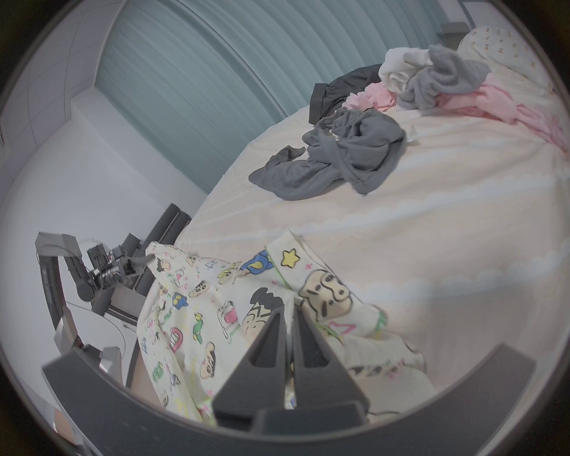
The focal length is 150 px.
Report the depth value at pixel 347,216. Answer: 16.4cm
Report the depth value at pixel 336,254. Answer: 14.4cm
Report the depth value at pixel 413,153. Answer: 14.6cm
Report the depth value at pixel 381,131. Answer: 13.7cm
